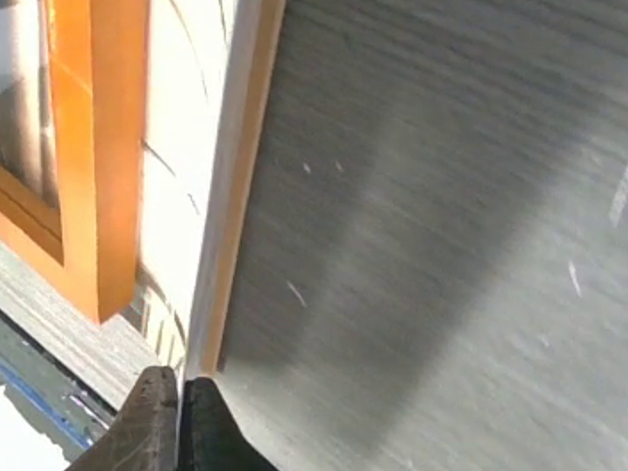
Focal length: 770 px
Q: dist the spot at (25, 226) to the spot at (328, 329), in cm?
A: 13.6cm
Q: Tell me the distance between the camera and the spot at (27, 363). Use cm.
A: 46.5cm
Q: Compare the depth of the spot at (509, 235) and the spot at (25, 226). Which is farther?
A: The spot at (25, 226)
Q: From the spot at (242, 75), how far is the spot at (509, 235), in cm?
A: 8.0cm
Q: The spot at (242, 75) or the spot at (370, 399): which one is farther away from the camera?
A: The spot at (370, 399)
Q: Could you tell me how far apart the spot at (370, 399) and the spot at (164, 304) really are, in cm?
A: 9.3cm
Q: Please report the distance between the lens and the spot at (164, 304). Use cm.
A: 30.4cm
